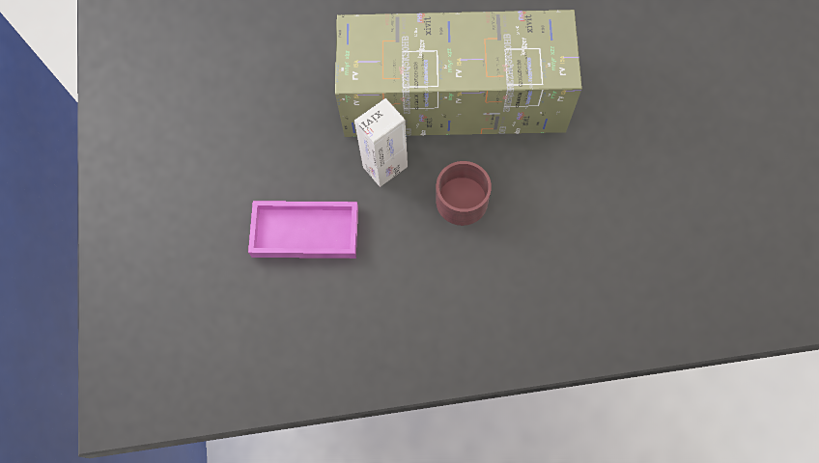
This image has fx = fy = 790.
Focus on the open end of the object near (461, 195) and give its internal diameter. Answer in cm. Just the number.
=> 5
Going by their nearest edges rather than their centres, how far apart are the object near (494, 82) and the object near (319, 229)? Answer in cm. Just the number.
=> 8
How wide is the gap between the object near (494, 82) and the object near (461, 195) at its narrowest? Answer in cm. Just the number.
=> 5
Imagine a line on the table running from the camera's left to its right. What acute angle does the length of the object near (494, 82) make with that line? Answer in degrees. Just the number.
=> 1
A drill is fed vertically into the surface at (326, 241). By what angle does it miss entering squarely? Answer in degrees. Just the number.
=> 0
